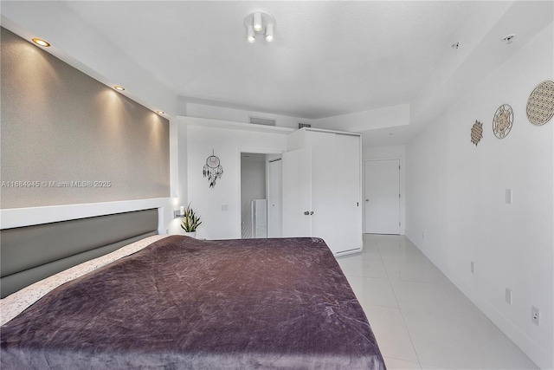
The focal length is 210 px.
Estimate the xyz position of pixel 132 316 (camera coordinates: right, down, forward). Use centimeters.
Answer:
(-67, 61, 97)

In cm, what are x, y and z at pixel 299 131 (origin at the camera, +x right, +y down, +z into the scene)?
(37, -91, 349)

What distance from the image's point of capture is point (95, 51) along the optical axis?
5.46 ft

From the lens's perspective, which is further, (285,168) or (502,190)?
(285,168)

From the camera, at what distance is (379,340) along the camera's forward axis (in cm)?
166

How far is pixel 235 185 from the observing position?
3514 millimetres

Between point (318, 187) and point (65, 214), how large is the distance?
295 cm

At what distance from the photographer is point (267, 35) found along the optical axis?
5.24ft

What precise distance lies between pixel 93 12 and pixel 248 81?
1460 millimetres

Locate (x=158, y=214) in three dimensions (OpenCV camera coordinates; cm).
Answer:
(-145, 36, 254)

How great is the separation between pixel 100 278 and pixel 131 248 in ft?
2.05

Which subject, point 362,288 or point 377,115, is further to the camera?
point 377,115

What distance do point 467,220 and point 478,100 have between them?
1.27 metres

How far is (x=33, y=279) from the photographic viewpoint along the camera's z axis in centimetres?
122

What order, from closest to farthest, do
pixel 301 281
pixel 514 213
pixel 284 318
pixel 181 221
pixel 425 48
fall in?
pixel 284 318, pixel 301 281, pixel 514 213, pixel 425 48, pixel 181 221

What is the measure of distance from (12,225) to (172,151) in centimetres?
191

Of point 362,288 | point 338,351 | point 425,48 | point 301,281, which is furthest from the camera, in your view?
point 362,288

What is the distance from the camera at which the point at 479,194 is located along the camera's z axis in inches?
81.7

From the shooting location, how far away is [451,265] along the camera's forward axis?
263cm

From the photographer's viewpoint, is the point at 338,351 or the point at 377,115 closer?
the point at 338,351

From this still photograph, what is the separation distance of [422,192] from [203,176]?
380 cm

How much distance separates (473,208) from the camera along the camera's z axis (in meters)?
2.18

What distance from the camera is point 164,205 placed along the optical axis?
260 centimetres
